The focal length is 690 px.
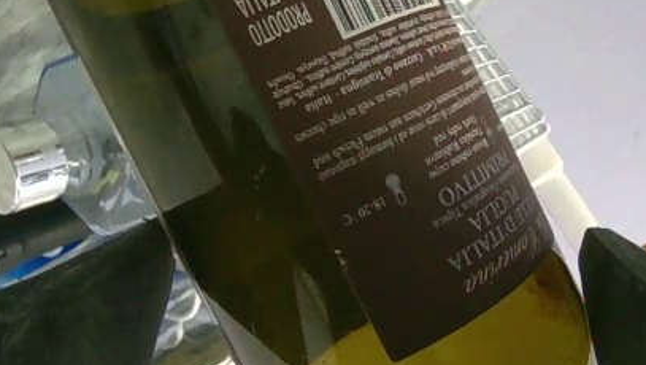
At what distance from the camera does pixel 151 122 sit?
0.382ft

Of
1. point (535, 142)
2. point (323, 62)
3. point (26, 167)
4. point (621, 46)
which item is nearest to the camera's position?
point (323, 62)

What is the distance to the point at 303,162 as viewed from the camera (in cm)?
10.6

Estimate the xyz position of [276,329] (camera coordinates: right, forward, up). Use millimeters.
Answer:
(-7, 115, -24)

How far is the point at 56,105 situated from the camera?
288 mm

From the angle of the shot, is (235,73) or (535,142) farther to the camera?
(535,142)

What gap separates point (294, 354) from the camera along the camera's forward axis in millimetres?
115

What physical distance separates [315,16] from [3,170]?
195 millimetres

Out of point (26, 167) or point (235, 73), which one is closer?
point (235, 73)

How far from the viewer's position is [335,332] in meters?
0.111

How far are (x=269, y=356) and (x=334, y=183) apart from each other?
0.108 ft

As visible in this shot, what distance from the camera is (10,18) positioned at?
0.892 ft

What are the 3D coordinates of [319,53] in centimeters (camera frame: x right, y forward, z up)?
(0.0, 10.6, 2.0)

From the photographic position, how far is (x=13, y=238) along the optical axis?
0.342m

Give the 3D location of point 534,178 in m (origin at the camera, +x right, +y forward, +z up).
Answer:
(0.153, 0.486, 0.003)

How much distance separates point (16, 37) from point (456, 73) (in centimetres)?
22.6

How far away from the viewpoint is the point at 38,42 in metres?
0.298

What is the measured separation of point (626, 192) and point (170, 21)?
0.682 meters

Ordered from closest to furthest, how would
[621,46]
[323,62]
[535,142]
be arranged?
[323,62], [535,142], [621,46]

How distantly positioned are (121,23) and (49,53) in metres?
0.216

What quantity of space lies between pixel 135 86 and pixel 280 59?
0.026 metres

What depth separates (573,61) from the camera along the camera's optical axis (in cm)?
70.8

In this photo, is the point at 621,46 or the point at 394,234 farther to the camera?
the point at 621,46
